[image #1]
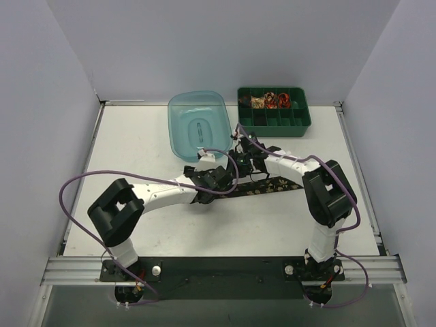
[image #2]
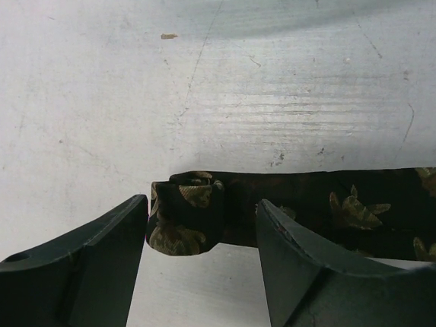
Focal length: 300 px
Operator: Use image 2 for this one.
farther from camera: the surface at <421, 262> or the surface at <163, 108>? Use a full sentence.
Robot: Between the surface at <163, 108> and the surface at <421, 262>, the one that lies farther from the camera is the surface at <163, 108>.
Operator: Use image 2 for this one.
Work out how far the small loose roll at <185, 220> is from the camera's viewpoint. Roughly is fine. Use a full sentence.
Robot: The range from the camera to the small loose roll at <185, 220> is 0.14 metres.
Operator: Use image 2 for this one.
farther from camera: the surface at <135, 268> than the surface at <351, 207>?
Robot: No.
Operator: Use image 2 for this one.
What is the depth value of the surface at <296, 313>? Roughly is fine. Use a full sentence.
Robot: The z-distance from the camera to the surface at <296, 313> is 0.08 metres.
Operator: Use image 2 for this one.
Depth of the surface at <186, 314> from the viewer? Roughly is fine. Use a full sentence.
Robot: Relative to the camera, the surface at <186, 314> sits at a depth of 0.21 metres.
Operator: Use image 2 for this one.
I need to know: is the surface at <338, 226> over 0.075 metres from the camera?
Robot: Yes.
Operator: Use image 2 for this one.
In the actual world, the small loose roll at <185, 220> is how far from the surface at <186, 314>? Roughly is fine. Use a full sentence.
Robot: Measured point to point, the small loose roll at <185, 220> and the surface at <186, 314> are 0.11 metres apart.
